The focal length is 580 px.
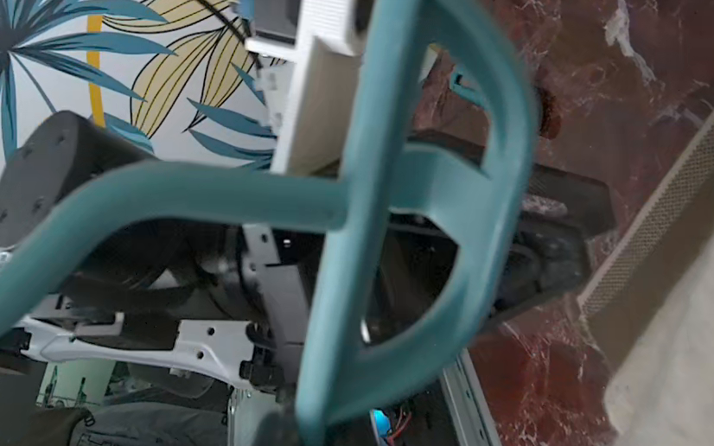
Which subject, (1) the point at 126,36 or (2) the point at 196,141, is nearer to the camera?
(1) the point at 126,36

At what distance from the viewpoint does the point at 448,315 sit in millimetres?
94

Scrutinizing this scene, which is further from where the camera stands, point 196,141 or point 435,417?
point 196,141

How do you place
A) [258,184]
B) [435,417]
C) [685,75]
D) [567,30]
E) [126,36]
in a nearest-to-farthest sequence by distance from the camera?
[258,184], [685,75], [567,30], [435,417], [126,36]

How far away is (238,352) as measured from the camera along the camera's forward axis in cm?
47.7

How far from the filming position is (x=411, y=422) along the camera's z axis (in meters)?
0.529

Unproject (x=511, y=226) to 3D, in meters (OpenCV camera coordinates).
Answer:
(0.022, 0.000, 0.087)

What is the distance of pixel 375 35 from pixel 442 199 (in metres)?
0.029

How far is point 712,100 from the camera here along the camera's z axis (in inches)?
13.15

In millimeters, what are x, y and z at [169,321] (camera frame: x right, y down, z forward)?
(-99, 46, 310)

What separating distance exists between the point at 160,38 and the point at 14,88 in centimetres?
19.0

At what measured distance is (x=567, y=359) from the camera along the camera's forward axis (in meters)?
0.404

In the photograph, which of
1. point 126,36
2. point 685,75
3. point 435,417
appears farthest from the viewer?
point 126,36

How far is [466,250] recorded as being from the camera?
9.2cm

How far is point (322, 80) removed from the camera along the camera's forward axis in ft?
0.682

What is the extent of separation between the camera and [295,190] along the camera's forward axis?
80 millimetres

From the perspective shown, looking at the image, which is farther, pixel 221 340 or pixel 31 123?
pixel 31 123

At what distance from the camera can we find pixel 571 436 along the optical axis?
391 millimetres

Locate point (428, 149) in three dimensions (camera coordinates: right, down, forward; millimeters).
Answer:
(11, -11, 90)

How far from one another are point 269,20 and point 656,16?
0.288 metres

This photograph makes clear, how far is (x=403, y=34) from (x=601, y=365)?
35.0 centimetres

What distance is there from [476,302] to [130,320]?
0.244 metres
